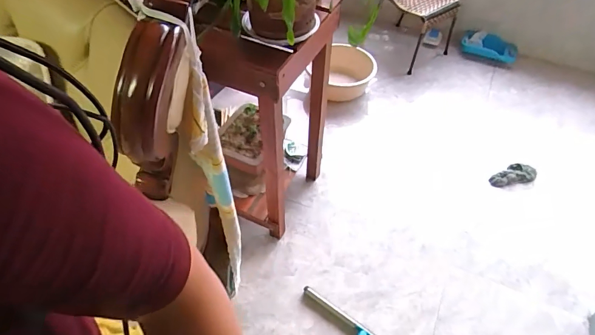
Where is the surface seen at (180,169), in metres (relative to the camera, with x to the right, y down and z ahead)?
(-0.235, 0.004, 0.765)

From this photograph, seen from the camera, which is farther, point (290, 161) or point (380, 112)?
point (380, 112)

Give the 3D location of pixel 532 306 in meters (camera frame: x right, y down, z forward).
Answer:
(0.812, 0.482, 1.317)

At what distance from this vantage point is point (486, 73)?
2149 millimetres

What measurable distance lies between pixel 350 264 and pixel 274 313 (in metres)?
0.325

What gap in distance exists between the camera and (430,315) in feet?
4.199

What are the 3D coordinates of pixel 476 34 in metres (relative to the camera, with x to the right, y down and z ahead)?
(1.096, -0.813, 2.333)

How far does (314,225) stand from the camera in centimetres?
150.3

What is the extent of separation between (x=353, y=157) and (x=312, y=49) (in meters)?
0.881

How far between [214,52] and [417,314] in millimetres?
1046

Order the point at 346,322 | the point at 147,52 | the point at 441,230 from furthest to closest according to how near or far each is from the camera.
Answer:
the point at 441,230
the point at 346,322
the point at 147,52

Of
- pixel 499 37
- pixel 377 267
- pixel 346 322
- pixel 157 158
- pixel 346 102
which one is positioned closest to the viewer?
pixel 157 158

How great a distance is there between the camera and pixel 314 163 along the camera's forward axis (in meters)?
1.631

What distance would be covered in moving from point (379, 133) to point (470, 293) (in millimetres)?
883

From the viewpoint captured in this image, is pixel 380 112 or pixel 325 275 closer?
pixel 325 275

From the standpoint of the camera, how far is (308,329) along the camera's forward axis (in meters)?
1.254

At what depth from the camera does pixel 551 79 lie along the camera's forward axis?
85.72 inches

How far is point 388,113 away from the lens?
6.611 feet

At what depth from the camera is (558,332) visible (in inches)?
50.20

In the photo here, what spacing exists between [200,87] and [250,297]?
2.977 ft

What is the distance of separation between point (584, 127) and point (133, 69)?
2.238 meters

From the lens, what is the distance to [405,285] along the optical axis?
134.4cm

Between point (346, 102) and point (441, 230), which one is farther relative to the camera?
point (346, 102)
